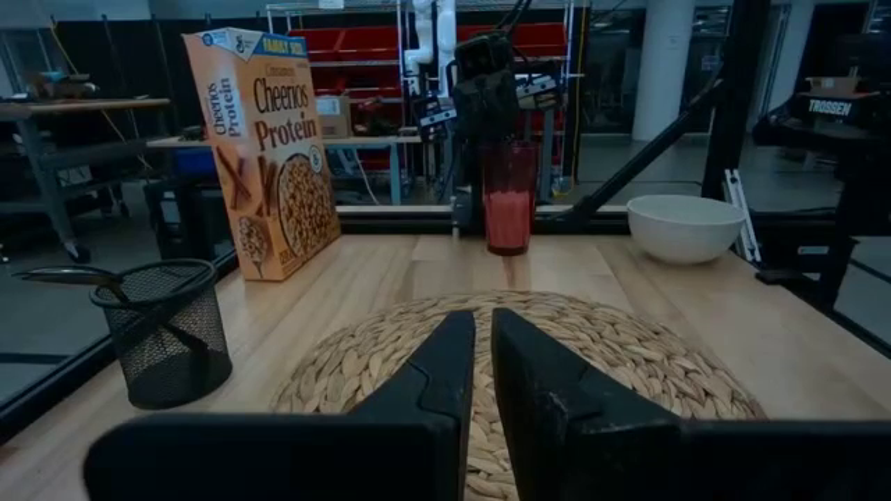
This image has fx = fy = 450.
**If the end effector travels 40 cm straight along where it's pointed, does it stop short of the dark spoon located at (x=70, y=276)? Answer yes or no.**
no

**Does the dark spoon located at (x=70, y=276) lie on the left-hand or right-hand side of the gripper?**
left

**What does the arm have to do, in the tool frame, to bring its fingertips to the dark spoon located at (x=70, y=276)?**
26.9 cm left, 6.2 cm down, 18.3 cm forward

